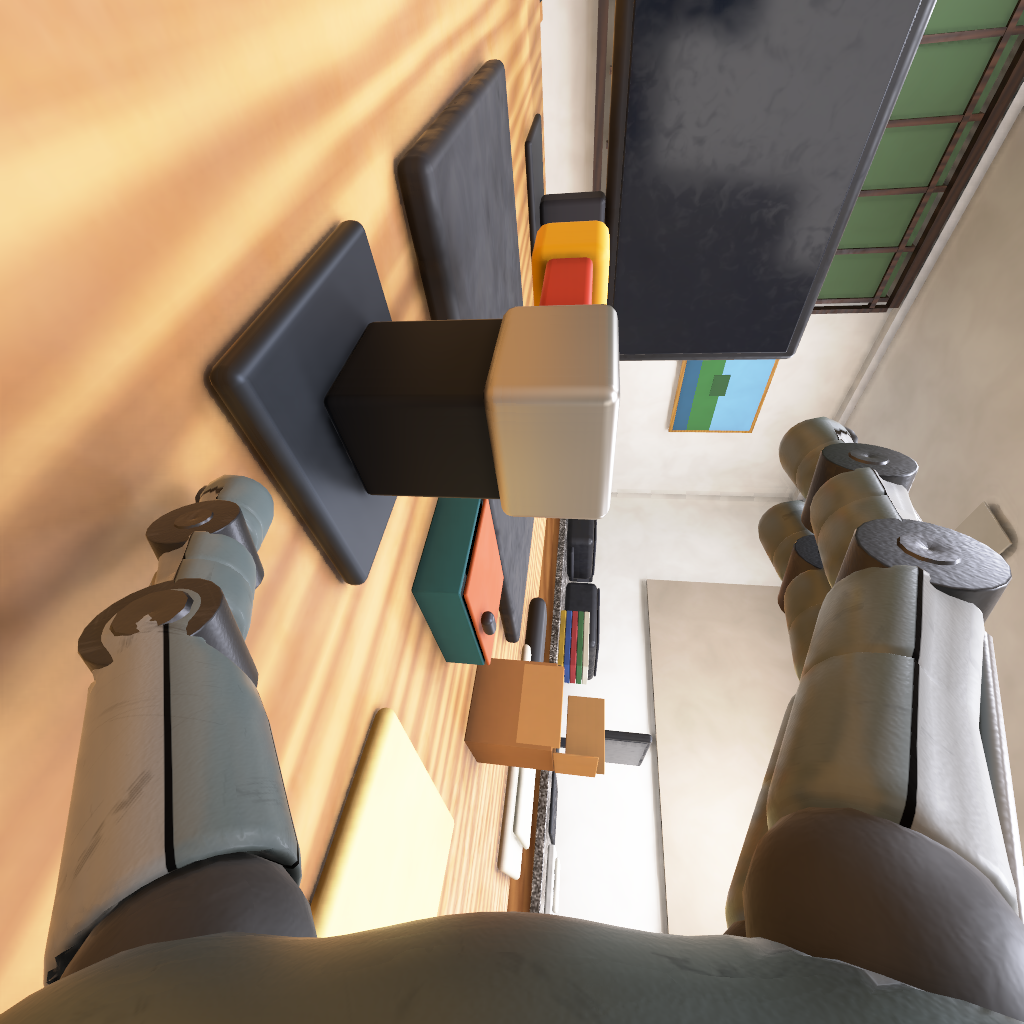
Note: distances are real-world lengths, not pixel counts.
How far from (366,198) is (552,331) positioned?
0.448 feet

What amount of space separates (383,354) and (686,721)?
12.989ft

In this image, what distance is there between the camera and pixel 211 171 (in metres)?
0.143

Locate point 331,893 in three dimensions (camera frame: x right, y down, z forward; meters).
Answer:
(-0.079, 0.168, 0.212)

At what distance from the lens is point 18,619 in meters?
0.098

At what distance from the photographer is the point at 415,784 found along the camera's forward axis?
1.015 feet

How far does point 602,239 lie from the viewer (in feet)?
0.876

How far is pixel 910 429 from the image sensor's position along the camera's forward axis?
3.207 meters

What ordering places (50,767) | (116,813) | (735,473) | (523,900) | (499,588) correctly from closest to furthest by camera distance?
(116,813) → (50,767) → (499,588) → (523,900) → (735,473)

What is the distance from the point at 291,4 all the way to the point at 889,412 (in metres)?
4.316

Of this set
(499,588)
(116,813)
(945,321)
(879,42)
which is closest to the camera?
(116,813)

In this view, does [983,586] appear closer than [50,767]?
Yes

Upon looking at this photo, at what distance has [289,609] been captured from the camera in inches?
7.45

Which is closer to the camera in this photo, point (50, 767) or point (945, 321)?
point (50, 767)

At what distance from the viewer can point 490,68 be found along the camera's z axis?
43.1cm

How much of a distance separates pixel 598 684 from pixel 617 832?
99.1 cm

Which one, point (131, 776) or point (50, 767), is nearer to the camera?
point (131, 776)

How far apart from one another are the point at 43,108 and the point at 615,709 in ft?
13.305

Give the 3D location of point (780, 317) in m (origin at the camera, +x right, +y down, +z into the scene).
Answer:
(0.539, -0.390, 0.965)

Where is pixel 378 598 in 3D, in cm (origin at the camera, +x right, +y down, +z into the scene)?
(-7.5, 4.9, 27.2)

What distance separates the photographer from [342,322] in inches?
7.80

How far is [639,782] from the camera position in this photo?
3384mm

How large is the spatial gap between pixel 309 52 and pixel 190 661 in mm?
238
